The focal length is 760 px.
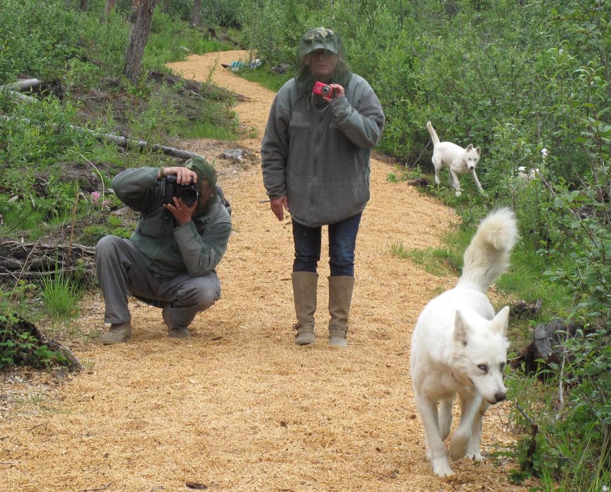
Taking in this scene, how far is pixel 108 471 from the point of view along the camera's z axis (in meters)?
3.28

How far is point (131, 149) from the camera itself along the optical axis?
1005 cm

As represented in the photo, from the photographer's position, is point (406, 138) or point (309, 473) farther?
point (406, 138)

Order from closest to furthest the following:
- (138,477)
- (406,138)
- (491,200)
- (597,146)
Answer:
(138,477) → (597,146) → (491,200) → (406,138)

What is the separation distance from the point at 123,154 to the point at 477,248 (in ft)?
21.5

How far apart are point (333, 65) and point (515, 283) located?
3.24 metres

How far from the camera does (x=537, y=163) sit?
22.0 ft

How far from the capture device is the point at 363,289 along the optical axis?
7035 mm

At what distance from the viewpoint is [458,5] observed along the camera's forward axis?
19828 millimetres

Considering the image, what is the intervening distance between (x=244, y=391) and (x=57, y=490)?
1.49 m

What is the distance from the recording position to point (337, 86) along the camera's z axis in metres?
4.95

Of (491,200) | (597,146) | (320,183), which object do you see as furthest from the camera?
(491,200)

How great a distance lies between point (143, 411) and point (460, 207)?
24.5 ft

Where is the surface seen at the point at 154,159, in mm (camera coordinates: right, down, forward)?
(-1926, -1110, 9703)

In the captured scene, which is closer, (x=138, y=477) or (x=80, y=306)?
(x=138, y=477)

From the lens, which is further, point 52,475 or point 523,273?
point 523,273

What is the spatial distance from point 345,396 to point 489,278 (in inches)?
42.6

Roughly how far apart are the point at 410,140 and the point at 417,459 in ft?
33.4

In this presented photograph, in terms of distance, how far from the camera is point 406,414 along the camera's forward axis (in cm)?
430

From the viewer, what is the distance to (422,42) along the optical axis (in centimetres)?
1509

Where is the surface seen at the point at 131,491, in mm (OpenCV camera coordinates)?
(-710, 1003, 3104)

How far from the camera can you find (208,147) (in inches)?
492

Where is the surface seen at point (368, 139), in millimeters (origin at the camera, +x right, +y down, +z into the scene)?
(424, -708, 5066)
